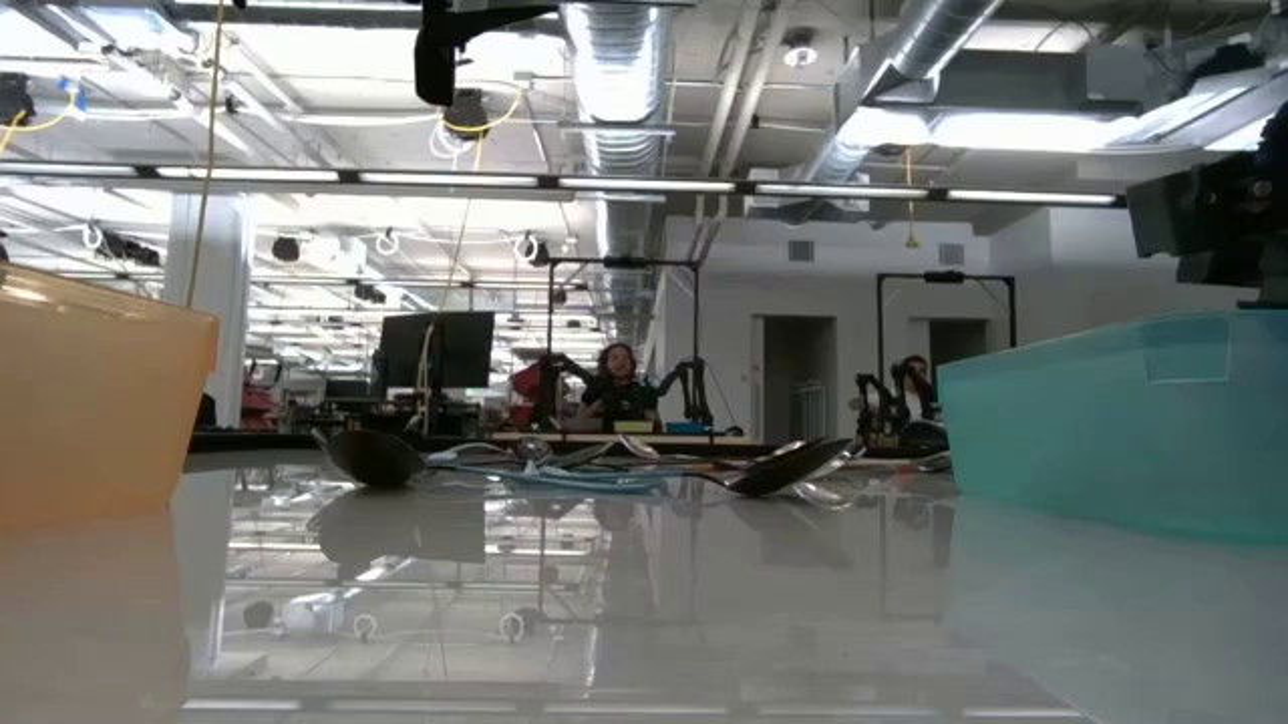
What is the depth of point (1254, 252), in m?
0.305
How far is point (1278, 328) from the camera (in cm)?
27.3
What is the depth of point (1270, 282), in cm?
27.9
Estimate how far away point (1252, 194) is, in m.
0.219
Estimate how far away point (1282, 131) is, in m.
0.215
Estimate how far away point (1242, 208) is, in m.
0.221
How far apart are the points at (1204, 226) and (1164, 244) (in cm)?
2.0
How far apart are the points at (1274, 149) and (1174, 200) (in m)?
0.032
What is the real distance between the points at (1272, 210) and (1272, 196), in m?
0.005
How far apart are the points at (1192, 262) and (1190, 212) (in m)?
0.110
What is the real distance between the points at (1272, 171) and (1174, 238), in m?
0.038
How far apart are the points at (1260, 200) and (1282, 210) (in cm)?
0.7
